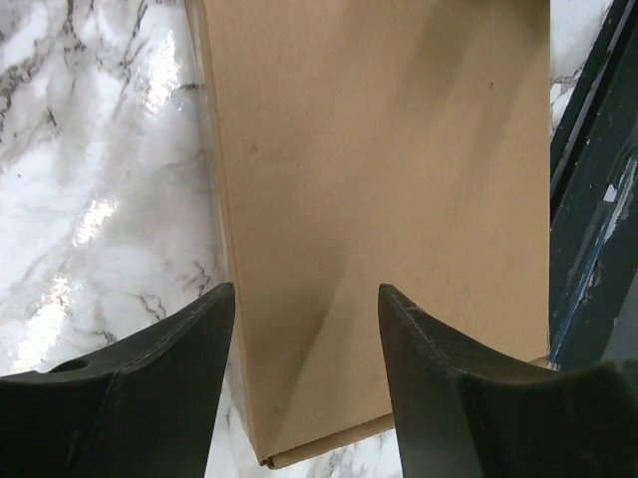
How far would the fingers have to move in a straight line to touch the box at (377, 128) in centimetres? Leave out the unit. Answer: 8.0
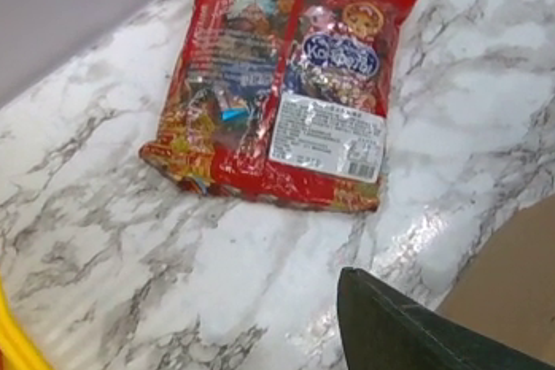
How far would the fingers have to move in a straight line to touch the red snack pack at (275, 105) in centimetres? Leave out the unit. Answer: 41.8
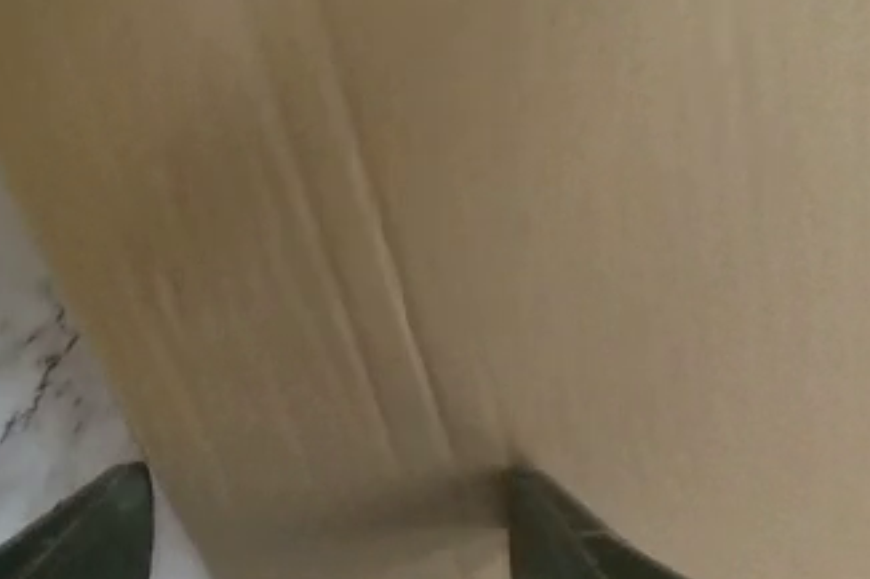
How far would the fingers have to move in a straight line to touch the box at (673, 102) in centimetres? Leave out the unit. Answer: 7.1
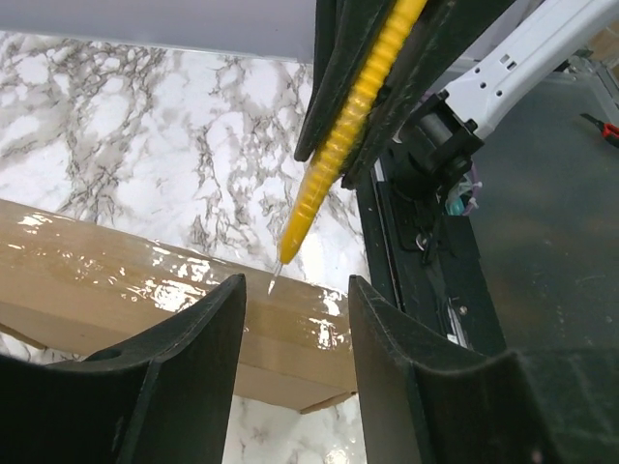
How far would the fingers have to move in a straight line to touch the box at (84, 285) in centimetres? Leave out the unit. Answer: 14.6
